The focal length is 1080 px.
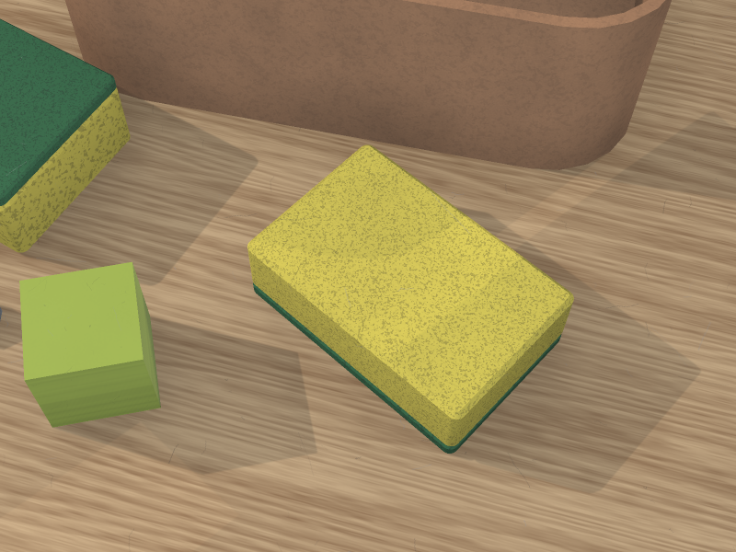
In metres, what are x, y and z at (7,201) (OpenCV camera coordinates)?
(-0.138, -0.029, 0.412)

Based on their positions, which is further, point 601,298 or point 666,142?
point 666,142

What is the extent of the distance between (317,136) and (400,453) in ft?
0.50

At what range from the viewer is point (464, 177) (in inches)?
18.30

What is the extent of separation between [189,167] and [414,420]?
152mm

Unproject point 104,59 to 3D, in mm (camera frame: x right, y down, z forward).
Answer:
(-115, -94, 470)

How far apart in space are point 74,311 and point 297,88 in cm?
13.9

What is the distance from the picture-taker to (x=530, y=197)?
1.508ft

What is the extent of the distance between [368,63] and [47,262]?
0.503 ft

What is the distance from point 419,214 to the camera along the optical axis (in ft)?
1.35

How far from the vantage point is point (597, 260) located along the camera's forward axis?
44.4cm

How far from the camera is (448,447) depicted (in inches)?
15.52

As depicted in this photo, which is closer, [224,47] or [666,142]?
[224,47]

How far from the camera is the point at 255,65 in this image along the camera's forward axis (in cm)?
44.9

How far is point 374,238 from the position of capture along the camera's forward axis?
1.335 ft

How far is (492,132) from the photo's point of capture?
1.486 feet

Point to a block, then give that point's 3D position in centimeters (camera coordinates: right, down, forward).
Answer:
(88, 344), at (-9.7, 2.4, 37.5)

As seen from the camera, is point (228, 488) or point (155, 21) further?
point (155, 21)
